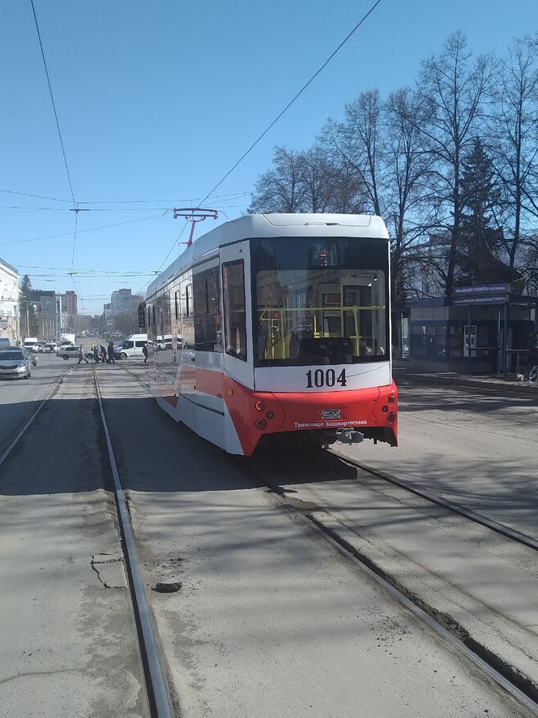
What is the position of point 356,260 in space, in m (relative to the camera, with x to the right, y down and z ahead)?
(1.08, -1.23, 9.25)

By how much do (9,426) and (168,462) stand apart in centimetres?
637

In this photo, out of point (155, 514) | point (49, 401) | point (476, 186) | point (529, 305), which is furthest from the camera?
point (476, 186)

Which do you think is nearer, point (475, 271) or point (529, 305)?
point (529, 305)

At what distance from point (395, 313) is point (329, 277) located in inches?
1152

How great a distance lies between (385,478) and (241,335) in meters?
2.59

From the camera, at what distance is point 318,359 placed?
9.07 m

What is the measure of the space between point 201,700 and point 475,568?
9.10ft

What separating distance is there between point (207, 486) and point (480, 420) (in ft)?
27.2

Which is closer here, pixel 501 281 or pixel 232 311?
pixel 232 311

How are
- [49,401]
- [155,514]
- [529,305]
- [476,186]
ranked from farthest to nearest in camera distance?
1. [476,186]
2. [529,305]
3. [49,401]
4. [155,514]

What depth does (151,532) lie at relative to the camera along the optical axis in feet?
23.5

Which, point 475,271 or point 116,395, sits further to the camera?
point 475,271

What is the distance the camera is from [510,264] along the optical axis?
109 feet

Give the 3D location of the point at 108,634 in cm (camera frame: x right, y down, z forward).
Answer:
(-104, 177, 474)

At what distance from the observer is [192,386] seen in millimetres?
11977

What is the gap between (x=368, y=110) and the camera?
123 ft

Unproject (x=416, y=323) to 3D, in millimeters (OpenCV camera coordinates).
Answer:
(6622, -1599, 33319)

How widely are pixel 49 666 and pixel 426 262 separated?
3474 centimetres

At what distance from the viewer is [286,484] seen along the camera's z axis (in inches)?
360

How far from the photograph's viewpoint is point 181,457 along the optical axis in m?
11.5

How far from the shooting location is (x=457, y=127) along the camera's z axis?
1380 inches

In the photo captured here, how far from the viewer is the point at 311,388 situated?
899cm
